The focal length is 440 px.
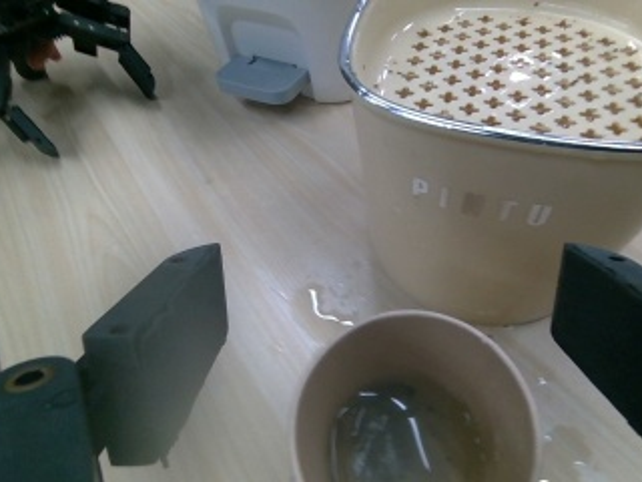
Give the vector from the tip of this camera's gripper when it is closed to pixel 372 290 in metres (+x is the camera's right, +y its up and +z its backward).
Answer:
(0.013, -0.022, -0.137)

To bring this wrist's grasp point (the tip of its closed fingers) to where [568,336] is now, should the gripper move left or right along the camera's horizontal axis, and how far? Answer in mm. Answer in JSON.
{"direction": "right", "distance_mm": 36}

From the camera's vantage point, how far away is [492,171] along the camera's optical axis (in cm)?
13.8

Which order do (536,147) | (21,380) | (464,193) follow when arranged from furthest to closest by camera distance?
(464,193)
(536,147)
(21,380)

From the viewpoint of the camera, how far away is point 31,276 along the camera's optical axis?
0.285 m

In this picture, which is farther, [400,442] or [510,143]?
[400,442]

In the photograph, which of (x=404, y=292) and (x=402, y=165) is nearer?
(x=402, y=165)

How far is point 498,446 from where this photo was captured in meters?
0.150

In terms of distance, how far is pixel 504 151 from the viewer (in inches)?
5.07

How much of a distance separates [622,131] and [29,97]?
1.513 feet

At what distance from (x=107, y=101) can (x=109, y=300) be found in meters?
0.210

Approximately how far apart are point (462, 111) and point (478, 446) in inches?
5.23

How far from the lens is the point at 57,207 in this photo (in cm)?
31.9

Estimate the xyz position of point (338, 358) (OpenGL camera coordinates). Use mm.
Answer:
(6, -40, -150)

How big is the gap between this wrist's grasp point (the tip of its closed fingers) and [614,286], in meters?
0.052

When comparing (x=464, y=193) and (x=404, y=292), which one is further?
(x=404, y=292)

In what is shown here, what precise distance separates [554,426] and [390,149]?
14.9 cm

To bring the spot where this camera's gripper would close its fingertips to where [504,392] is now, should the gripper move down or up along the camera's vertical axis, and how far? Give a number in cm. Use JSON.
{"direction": "down", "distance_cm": 4.4}

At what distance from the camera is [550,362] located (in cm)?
21.0

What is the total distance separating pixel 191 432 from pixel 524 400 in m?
0.157

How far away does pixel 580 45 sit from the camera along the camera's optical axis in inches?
7.63

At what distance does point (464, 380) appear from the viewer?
161 mm

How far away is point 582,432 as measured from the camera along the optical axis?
19.0 centimetres

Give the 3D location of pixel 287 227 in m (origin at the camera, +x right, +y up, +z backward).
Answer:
(-0.021, 0.008, -0.283)

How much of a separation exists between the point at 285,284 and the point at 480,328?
112 mm

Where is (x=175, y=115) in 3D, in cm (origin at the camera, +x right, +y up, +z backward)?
(-11.9, 10.4, -36.8)

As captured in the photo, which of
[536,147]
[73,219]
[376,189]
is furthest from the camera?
[73,219]
